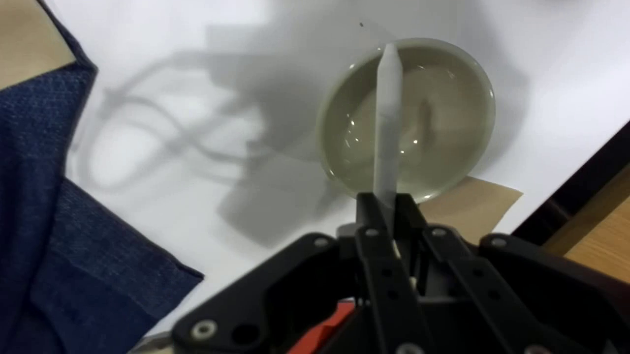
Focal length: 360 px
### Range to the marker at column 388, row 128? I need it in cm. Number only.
16.2

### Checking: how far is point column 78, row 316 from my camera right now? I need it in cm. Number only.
37.8

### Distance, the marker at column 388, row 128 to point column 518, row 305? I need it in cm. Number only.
9.4

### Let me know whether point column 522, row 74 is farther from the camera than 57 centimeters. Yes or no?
No.

